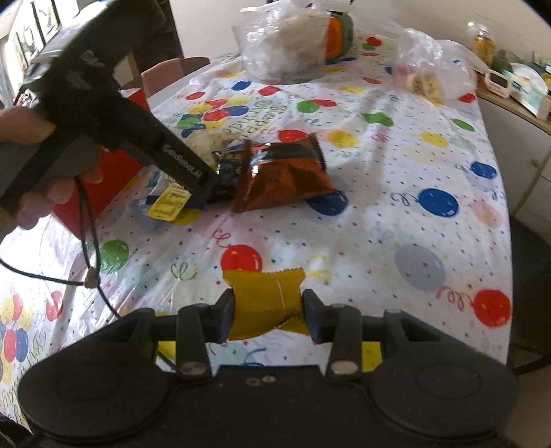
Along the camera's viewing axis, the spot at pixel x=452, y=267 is 19.0 cm out.
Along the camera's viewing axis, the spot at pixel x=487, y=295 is 16.5 cm out.
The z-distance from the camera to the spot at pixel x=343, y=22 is 46.2 cm.
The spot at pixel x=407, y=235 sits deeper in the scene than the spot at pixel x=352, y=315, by 13.2 cm.
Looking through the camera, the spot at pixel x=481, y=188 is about 23.9 cm away.
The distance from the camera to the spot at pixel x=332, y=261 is 21.3 cm.
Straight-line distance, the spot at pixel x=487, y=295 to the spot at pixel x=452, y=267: 4.7 cm.
